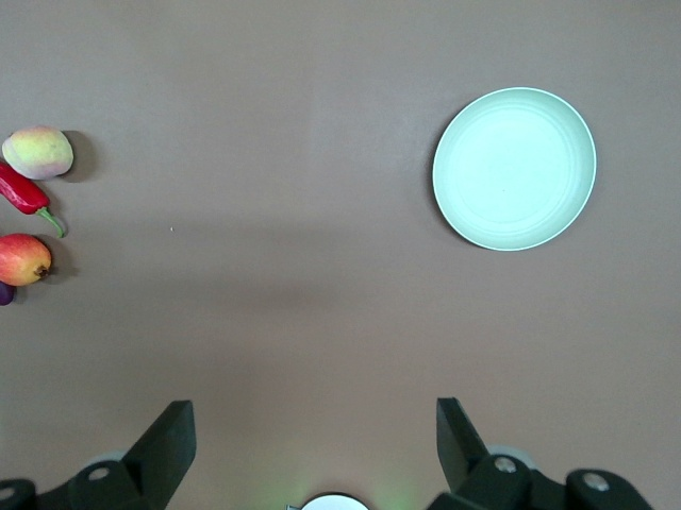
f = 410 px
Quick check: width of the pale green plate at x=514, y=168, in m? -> 0.230 m
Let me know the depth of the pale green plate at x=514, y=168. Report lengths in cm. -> 59.3 cm
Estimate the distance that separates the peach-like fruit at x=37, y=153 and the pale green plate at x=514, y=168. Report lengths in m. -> 0.676 m
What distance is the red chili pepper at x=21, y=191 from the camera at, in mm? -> 610 mm
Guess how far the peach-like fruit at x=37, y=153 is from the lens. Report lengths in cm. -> 57.1 cm
